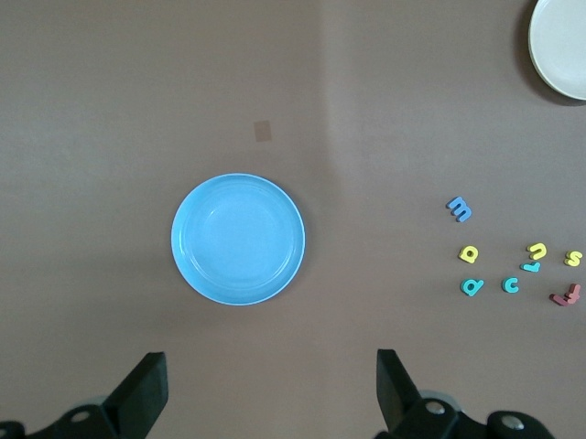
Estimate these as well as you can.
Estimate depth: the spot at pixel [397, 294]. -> Depth: 56.6cm.
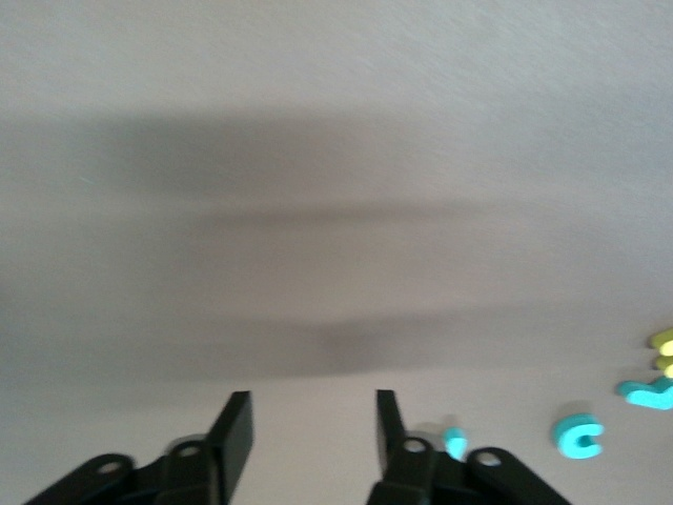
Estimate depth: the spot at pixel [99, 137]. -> Depth: 16.5cm.
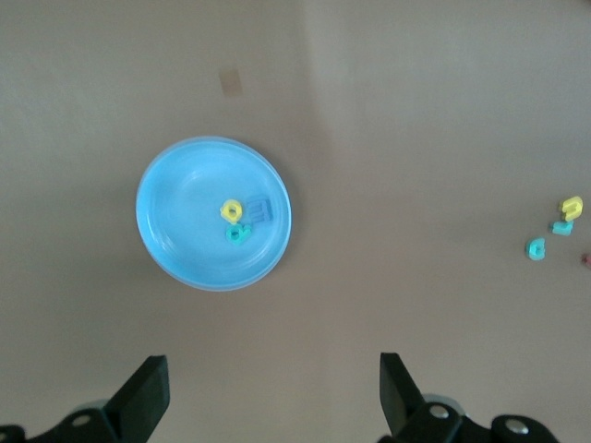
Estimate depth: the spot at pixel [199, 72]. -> Depth: 43.2cm.
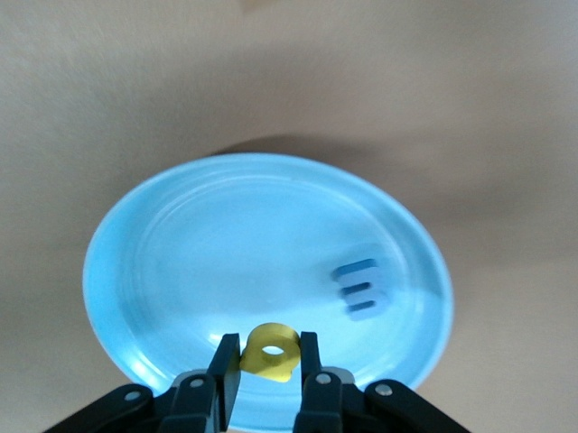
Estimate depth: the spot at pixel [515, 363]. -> Depth: 23.0cm.
